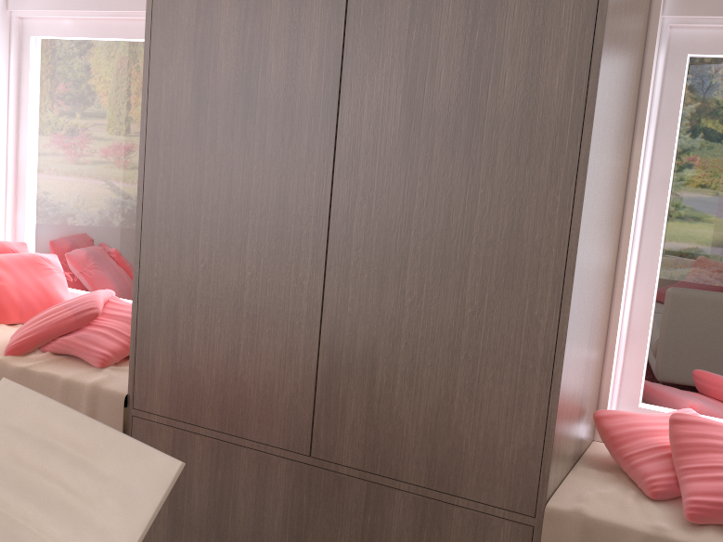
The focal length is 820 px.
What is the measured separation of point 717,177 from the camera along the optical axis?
8.25ft

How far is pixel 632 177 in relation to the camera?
252cm

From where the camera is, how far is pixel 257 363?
8.15ft

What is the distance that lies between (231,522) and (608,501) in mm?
1156

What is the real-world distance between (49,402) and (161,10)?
1.28 m

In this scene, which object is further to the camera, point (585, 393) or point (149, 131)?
point (149, 131)

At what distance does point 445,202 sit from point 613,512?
903 millimetres

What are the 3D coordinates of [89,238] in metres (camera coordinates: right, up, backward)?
(-1.22, 0.15, -3.72)

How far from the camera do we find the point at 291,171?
2.37 m

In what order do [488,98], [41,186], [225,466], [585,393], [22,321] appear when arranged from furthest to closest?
[41,186]
[22,321]
[225,466]
[585,393]
[488,98]

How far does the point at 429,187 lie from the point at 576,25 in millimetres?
542

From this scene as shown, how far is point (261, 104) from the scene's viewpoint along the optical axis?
2.40m

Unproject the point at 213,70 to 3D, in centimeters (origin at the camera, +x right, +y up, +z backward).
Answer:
(-44, 60, -247)

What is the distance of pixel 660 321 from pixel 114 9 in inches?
97.6

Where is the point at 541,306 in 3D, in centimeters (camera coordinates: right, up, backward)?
(46, -9, -207)

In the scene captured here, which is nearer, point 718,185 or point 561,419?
point 561,419

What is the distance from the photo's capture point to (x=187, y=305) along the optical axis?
2587mm

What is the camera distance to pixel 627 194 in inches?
99.5

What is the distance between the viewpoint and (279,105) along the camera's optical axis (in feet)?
7.78

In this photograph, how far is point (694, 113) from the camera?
99.6 inches

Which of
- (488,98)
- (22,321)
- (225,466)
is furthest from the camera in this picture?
(22,321)

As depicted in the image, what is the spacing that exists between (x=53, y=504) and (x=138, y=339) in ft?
3.19

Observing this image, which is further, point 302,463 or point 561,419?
point 302,463
